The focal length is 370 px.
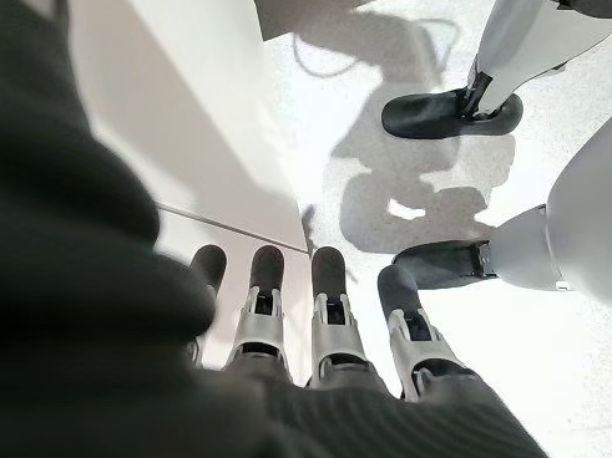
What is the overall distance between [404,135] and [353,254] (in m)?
0.190

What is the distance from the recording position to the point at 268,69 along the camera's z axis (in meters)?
0.621

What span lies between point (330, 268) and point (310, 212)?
0.458 m

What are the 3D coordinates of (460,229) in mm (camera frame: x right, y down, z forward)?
(213, 2, 552)

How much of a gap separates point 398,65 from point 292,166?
0.715ft

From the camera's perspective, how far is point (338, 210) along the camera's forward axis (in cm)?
58.3

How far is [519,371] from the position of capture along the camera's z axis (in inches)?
19.99

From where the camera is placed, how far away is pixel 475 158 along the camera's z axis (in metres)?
0.566

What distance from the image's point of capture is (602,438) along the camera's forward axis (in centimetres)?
47.9

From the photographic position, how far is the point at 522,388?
0.503m

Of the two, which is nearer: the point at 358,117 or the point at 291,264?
the point at 291,264

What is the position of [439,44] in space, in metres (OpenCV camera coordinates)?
(0.194, -0.273, 0.603)

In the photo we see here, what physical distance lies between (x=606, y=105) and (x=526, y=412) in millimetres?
417

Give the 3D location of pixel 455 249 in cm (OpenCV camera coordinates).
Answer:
(19.0, 2.8, 50.8)

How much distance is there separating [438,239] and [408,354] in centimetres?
49.1

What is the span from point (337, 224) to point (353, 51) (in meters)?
0.277

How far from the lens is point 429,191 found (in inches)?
22.38

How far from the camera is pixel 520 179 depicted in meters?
0.551

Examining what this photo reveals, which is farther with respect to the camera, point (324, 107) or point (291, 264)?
point (324, 107)

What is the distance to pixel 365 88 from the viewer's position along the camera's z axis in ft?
2.000
